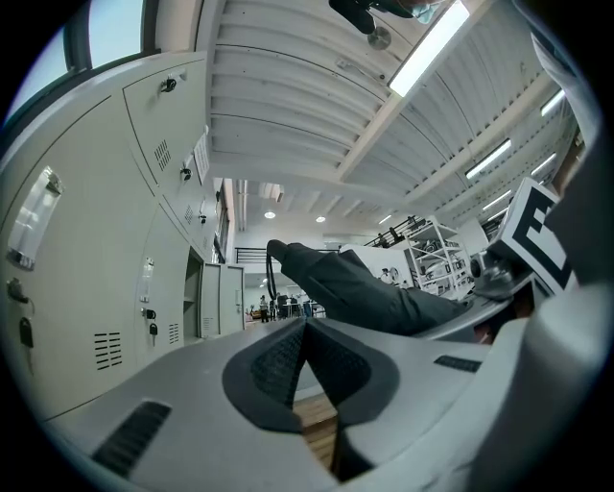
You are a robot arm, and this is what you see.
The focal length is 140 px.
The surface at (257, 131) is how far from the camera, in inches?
53.5 in.
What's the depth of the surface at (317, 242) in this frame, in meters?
6.500 m.
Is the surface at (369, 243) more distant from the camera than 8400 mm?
No.
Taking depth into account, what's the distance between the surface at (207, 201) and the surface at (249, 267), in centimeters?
552.2 cm.
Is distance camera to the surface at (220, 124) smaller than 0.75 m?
No.
